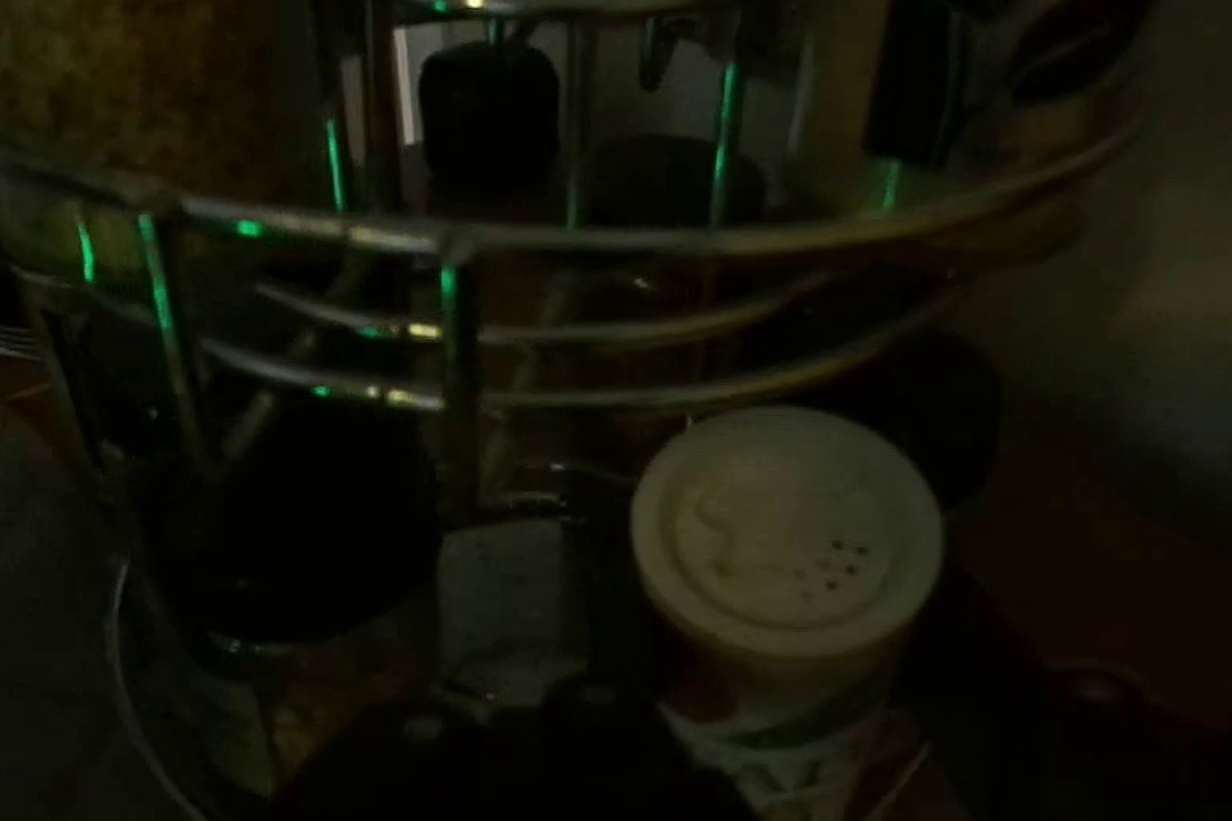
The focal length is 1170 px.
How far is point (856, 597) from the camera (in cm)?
14.4
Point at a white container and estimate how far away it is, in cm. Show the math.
Location: (788, 512)
Edges: (638, 570), (893, 666)
Span in pixels = √((893 - 638)² + (666 - 570)²) = 272 px
Physical span ≈ 3.3 cm
Distance = focal length · physical span / span in pixels = 1170 · 3.3 / 272 = 14.2 cm
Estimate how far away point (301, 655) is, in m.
0.17
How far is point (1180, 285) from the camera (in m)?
0.33
